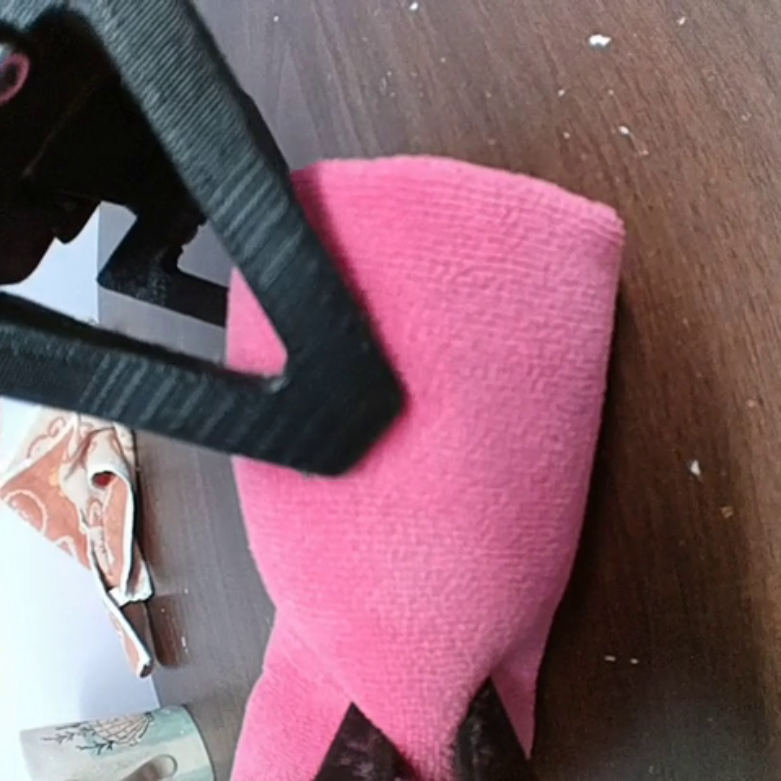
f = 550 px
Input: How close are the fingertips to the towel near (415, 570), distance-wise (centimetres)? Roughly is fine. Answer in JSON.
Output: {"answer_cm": 4}
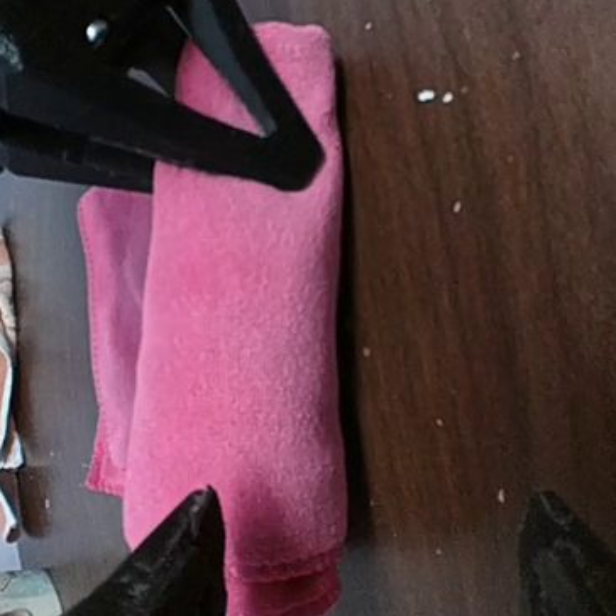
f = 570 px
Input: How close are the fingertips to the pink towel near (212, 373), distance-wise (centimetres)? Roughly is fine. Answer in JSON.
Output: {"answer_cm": 5}
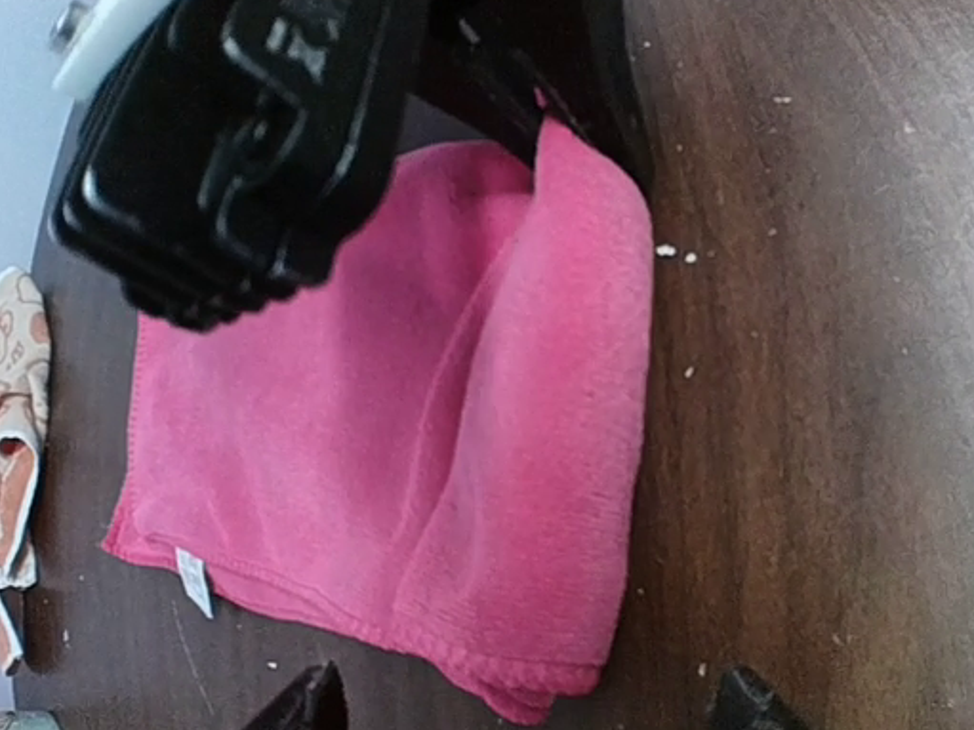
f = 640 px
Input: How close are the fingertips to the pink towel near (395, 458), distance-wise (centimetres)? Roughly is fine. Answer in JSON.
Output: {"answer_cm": 9}
